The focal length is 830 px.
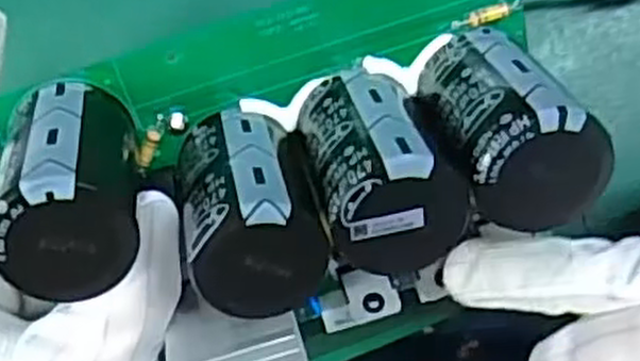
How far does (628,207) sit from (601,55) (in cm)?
5.2

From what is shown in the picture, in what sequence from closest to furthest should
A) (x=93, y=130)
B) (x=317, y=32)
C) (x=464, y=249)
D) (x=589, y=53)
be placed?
(x=93, y=130) → (x=317, y=32) → (x=464, y=249) → (x=589, y=53)

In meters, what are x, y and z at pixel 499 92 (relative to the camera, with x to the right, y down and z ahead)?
(0.044, -0.022, 0.208)

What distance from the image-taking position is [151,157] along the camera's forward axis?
0.237 m

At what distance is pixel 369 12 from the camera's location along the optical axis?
0.757ft

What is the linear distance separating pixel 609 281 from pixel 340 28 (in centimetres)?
10.0

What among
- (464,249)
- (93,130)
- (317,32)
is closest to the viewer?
(93,130)

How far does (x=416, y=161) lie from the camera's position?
0.196m

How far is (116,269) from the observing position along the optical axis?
0.640ft

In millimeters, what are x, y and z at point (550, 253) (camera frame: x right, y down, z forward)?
(65, 21, 237)

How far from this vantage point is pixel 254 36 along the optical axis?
22.8 cm

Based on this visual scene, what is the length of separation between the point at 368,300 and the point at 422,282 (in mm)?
18

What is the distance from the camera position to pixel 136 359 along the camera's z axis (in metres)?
0.227

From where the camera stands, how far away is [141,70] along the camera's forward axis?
227 millimetres

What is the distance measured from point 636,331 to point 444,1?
10.1 centimetres

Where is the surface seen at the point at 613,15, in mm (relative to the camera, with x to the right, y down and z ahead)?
(98, -55, 283)

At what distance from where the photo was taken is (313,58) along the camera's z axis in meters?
0.233

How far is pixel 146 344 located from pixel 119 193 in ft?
0.166

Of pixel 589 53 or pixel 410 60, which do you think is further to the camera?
pixel 589 53

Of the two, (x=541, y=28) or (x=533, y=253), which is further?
(x=541, y=28)

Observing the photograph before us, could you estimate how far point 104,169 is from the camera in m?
0.196

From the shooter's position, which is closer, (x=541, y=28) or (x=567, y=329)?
(x=567, y=329)
